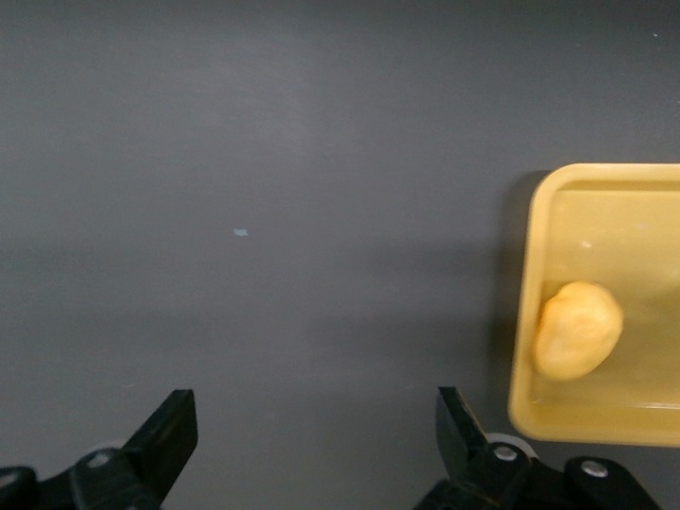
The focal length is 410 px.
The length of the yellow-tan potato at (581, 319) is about 3.4 in.
